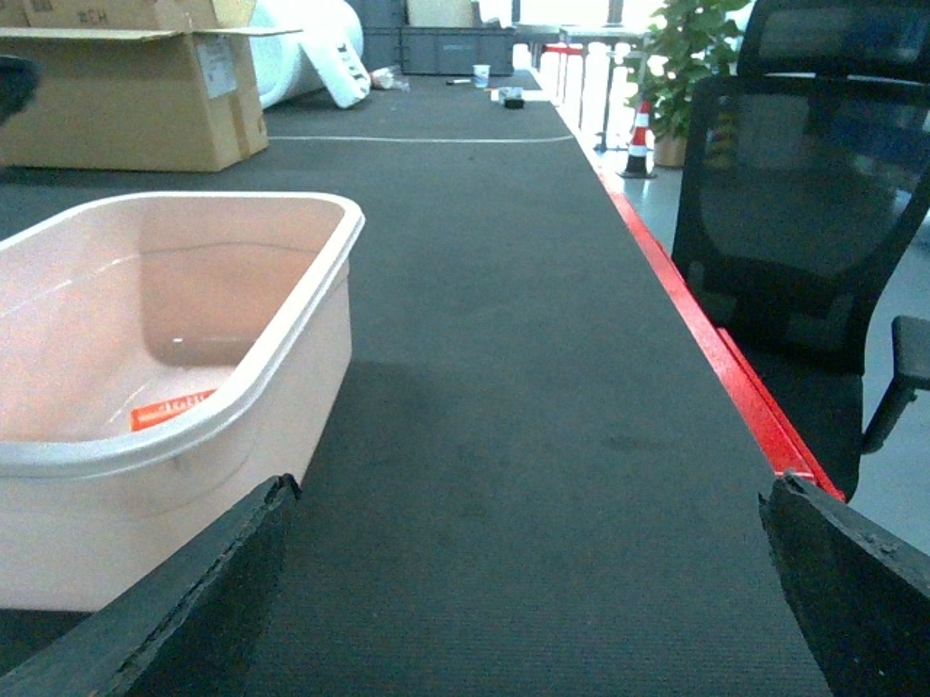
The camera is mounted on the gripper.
The box at pixel (175, 508) lies to the gripper's left.
Going by the hand-eye camera, the hand must shift toward the box at pixel (175, 508) down.
The forward offset of the box at pixel (175, 508) from the gripper's fingertips along the approach axis is 11 cm.
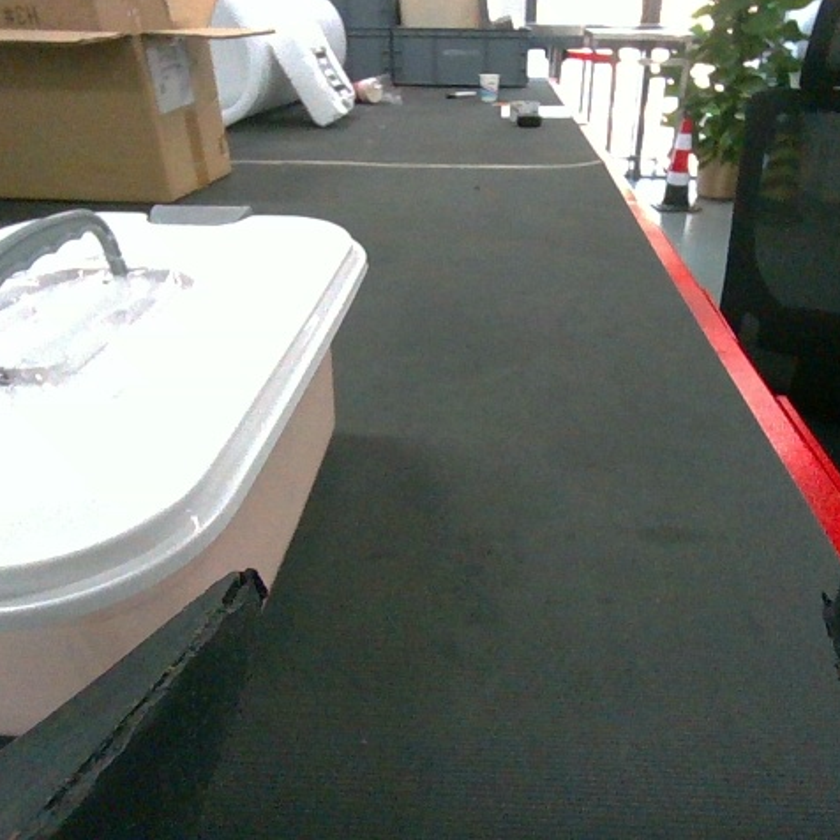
The box at pixel (97, 472) lies to the gripper's left.
The forward offset of the box at pixel (97, 472) from the gripper's fingertips along the approach axis is 13 cm.
